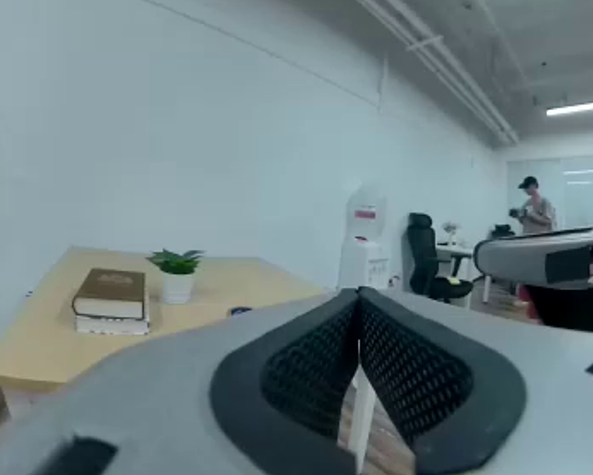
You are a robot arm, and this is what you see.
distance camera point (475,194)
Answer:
355.0 cm
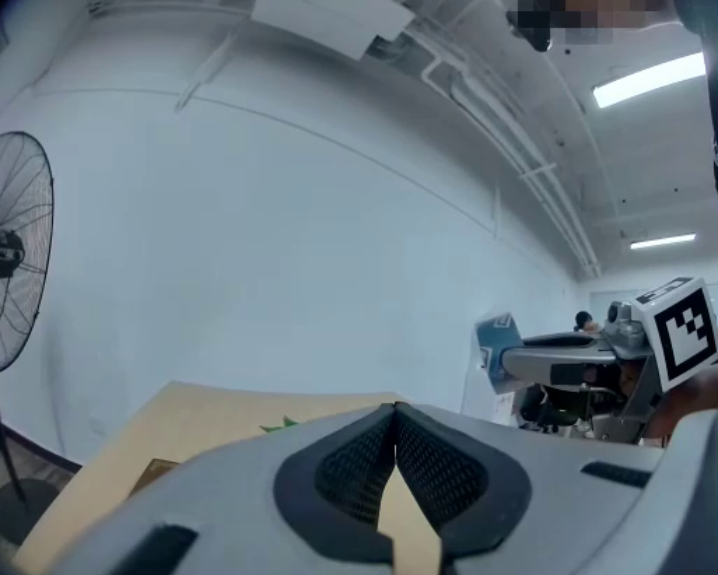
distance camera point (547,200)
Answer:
171.6 cm
